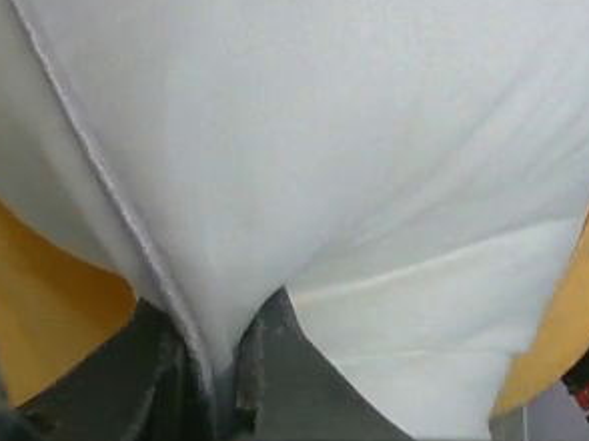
The z-distance from the camera to the point at (381, 209) is 13 cm.
The point at (499, 333) is at a depth of 16 cm.
The z-distance from the camera to the point at (335, 231) is 12 cm.
The scene depth at the point at (221, 193) is 11 cm.
Measured from the camera, the point at (67, 409) is 8 cm away.
The point at (101, 395) is at a depth of 8 cm.
